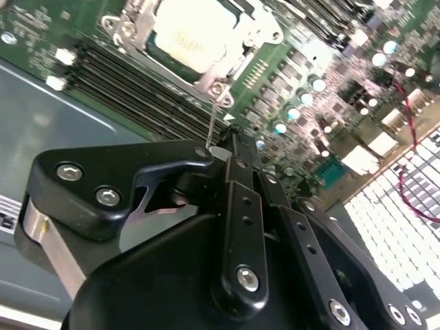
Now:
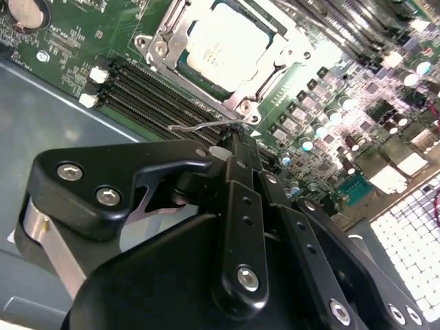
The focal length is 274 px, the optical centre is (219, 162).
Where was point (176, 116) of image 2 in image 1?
[148, 100]
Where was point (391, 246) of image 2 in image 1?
[363, 225]
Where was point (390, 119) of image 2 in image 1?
[361, 100]
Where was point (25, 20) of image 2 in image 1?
out of view
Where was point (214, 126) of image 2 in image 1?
[186, 109]
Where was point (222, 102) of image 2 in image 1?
[193, 84]
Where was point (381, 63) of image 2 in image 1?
[349, 42]
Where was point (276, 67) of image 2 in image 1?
[246, 48]
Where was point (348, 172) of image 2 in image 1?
[322, 154]
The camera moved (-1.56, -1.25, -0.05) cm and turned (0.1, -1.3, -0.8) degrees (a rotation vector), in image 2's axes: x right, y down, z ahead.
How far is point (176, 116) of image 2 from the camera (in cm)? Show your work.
In image 1: (148, 100)
Lens distortion: small
With the camera's turn undone = (148, 100) rotated by (-0.1, 1.3, 0.8) degrees = (155, 100)
Disparity in x = 155 − 176 = -21 px
Pixels from centre = 155 − 219 = -64 px
Depth = (focal length × move right − pixels from centre × move ahead) ÷ disparity = (274 × (-1.56) − (-64) × (-0.05)) ÷ (-21) = (-427.44 − 3.2) ÷ (-21) = -430.64 ÷ (-21) = 20.5 cm
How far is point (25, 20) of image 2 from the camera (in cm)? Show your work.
In image 1: out of view, so can't triangulate
Estimated depth ≈ 16.9 cm
